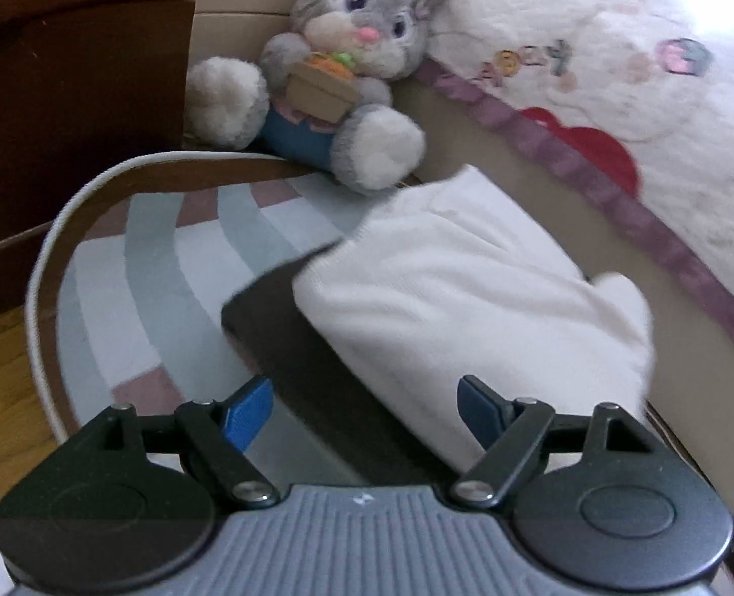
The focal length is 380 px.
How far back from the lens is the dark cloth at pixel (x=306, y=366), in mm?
approx. 243 mm
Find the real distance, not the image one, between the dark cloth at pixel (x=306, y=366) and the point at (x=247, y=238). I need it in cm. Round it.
approx. 22 cm
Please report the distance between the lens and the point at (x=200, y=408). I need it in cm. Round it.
approx. 9 cm
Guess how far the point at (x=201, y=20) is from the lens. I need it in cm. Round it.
approx. 34 cm
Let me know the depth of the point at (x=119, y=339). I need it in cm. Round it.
approx. 27 cm
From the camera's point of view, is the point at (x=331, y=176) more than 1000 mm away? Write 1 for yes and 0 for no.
0
